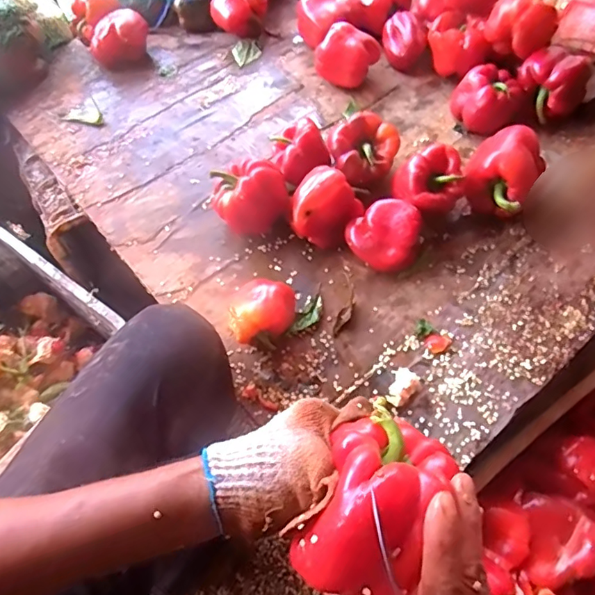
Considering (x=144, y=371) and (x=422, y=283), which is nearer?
(x=144, y=371)

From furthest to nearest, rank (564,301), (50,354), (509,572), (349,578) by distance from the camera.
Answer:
(50,354)
(564,301)
(509,572)
(349,578)

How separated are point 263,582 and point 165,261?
1.757 ft

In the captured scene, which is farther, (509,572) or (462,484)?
(509,572)

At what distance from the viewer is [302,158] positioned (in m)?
0.673

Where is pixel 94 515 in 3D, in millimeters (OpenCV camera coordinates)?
(-129, 138, 311)

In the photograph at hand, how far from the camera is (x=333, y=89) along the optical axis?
32.62 inches

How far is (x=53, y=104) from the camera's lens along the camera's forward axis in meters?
0.839

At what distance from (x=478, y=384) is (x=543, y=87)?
47.1 centimetres

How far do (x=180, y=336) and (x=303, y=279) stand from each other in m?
0.208

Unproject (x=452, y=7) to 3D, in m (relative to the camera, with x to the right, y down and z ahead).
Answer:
(0.251, -0.470, 0.795)

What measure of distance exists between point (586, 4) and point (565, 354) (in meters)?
0.453

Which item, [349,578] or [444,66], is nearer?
[349,578]

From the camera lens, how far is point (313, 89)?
0.834 m

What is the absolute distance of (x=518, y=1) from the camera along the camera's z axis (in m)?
0.711

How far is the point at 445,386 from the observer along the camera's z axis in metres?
0.571

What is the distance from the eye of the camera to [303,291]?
2.080ft

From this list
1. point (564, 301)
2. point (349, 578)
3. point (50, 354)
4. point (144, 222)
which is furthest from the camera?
point (50, 354)

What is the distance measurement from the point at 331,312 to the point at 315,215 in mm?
128

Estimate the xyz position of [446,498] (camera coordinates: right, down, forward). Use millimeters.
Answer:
(80, 108, 264)

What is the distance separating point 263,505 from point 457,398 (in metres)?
0.331

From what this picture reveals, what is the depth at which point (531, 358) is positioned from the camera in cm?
58.7

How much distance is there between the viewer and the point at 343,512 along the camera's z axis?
0.277 meters
